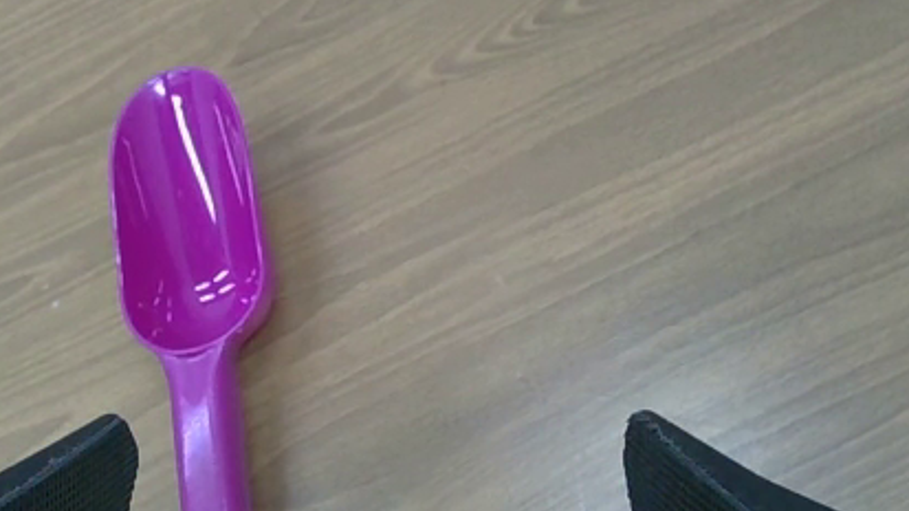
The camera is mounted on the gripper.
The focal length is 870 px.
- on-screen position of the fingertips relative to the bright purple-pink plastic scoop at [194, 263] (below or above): below
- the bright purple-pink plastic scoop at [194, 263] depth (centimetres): 35.1
